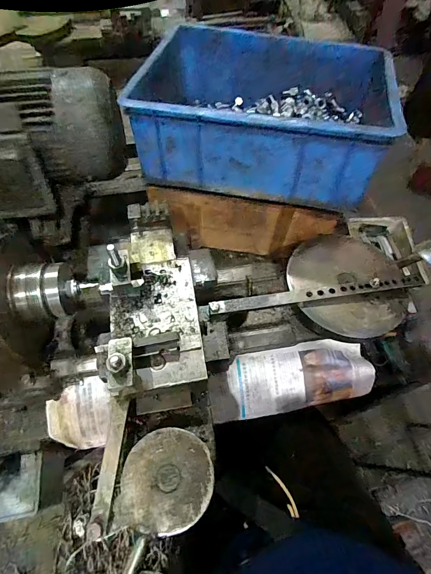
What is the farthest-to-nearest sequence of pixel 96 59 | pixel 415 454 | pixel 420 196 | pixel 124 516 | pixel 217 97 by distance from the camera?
1. pixel 420 196
2. pixel 415 454
3. pixel 96 59
4. pixel 217 97
5. pixel 124 516

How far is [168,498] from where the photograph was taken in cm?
34.5

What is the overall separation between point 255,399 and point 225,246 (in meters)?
0.333

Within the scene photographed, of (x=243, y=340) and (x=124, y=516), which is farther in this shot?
(x=243, y=340)

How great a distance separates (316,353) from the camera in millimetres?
552

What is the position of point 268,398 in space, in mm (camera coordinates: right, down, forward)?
(88, 187, 542)

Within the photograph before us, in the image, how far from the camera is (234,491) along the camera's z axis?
52.1 centimetres

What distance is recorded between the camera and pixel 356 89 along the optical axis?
24.13 inches

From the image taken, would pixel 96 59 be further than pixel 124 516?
Yes

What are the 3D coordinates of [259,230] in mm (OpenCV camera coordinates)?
(88, -114, 651)

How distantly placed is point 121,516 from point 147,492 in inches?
1.31

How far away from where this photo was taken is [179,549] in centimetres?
48.3

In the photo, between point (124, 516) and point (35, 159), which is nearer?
point (124, 516)

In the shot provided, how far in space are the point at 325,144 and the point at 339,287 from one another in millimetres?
208

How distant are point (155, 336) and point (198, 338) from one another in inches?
2.12

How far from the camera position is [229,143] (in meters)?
0.486

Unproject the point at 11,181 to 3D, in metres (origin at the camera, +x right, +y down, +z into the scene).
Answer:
(-0.328, -0.170, 0.524)

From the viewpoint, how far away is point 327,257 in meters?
0.560

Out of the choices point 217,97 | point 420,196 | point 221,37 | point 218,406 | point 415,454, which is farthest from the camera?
point 420,196

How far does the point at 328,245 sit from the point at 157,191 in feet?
1.055

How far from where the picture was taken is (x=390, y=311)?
0.500 m

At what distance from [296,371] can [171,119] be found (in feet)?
1.439

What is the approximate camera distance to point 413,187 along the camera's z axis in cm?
216.1
